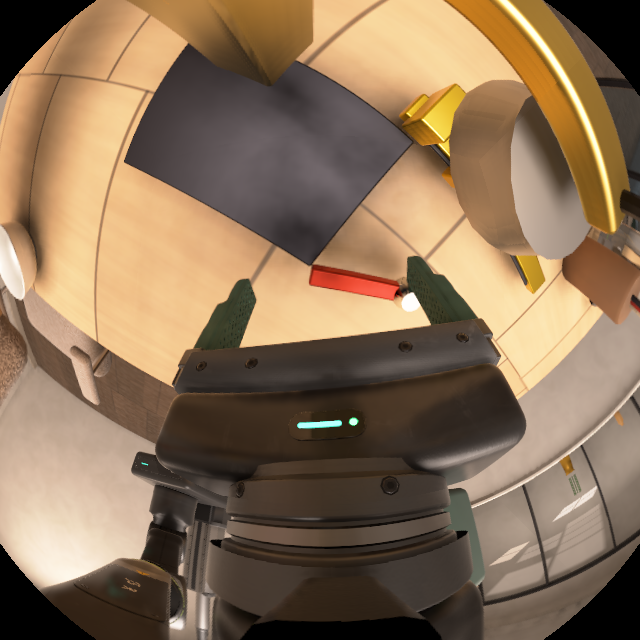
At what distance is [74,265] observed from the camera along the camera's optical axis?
0.563 ft

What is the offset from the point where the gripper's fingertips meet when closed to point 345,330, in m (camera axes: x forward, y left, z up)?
(0.078, -0.020, -0.040)

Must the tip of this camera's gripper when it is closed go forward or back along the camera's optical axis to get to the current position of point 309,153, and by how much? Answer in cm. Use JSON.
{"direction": "back", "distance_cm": 3.9}

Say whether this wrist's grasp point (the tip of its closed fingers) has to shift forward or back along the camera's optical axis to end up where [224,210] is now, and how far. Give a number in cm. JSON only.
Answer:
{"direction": "back", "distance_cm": 1.9}

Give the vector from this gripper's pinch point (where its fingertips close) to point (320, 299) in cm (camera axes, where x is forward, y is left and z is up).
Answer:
(5.6, 0.6, -1.0)

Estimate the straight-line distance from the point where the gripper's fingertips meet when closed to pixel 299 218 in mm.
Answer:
46

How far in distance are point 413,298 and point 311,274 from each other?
75 millimetres

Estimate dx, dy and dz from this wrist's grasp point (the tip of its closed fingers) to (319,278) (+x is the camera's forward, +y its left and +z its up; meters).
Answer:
(-0.002, 0.006, -0.001)

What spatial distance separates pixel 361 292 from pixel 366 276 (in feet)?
0.04

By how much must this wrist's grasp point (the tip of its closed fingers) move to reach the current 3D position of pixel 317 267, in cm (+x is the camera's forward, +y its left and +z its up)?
(-0.4, 0.8, 0.6)

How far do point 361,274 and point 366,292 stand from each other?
0.01 meters

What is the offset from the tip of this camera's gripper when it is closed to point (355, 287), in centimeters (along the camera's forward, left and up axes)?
(0.2, -1.9, -0.6)

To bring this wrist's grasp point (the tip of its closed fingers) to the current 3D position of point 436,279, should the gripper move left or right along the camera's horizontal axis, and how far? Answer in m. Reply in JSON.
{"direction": "right", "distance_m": 0.059}

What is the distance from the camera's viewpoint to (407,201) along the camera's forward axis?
0.535 ft

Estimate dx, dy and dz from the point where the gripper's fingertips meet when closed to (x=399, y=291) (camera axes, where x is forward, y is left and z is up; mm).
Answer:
(2, -52, -9)

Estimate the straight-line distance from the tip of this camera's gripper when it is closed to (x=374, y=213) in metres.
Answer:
0.07

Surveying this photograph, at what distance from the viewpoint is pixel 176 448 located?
5.1 cm

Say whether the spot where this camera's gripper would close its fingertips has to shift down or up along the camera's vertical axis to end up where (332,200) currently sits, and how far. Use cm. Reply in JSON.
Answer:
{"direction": "up", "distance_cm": 5.0}

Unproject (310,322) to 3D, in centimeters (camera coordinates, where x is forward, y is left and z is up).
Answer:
(23.2, 0.9, -0.2)

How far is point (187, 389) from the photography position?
0.228ft
